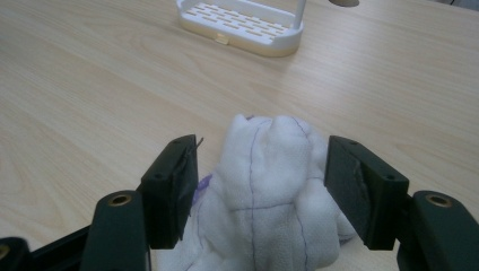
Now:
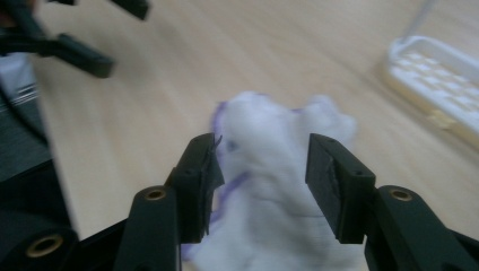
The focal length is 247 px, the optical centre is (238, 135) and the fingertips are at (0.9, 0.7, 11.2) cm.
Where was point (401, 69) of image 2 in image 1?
[191, 15]
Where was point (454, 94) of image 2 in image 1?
[229, 21]
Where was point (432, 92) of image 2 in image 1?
[214, 23]
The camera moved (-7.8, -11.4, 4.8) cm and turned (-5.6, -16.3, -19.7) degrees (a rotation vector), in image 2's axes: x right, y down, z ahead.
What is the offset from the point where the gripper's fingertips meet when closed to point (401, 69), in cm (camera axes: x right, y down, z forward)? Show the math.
Same point in image 1: (191, 15)
Lens distortion: small
Without the rotation = (191, 15) rotated by (5.6, 16.3, 19.7) degrees = (310, -15)
Shift in x = 310 − 401 = -91 px
Pixels from centre = 310 − 238 = 72 px
Depth = (focal length × move right − pixels from centre × move ahead) ÷ shift = (247 × (-7.8) − 72 × 4.8) ÷ (-91) = (-1926.6 − 345.6) ÷ (-91) = -2272.2 ÷ (-91) = 25.0 cm
Right of the camera ≈ 16.6 cm
Down from the camera ≈ -6.8 cm
Offset = (right, down, depth) − fingertips = (16.6, -6.8, 25.0) − (0.9, 0.7, 11.2) = (15.7, -7.5, 13.8) cm
Between the fingers? no
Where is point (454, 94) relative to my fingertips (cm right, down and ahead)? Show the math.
Same point in image 1: (229, 21)
Lens distortion: small
Without the rotation = (229, 21) rotated by (5.6, 16.3, 19.7) degrees = (349, 0)
Shift in x = 349 − 454 = -105 px
Pixels from centre = 349 − 238 = 111 px
Depth = (focal length × move right − pixels from centre × move ahead) ÷ shift = (247 × (-7.8) − 111 × 4.8) ÷ (-105) = (-1926.6 − 532.8) ÷ (-105) = -2459.4 ÷ (-105) = 23.4 cm
Right of the camera ≈ 20.7 cm
Down from the camera ≈ -4.0 cm
Offset = (right, down, depth) − fingertips = (20.7, -4.0, 23.4) − (0.9, 0.7, 11.2) = (19.8, -4.7, 12.2) cm
Between the fingers? no
